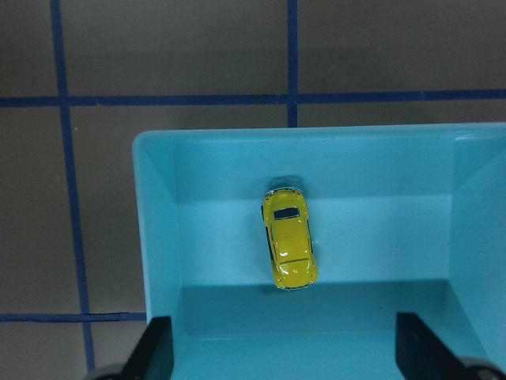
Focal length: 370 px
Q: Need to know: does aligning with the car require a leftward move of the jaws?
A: No.
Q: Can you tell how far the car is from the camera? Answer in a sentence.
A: The car sits 369 mm from the camera.
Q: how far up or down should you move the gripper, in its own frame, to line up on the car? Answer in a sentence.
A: The vertical component of the car's offset from the gripper axis, in the wrist image, is 10 mm up.
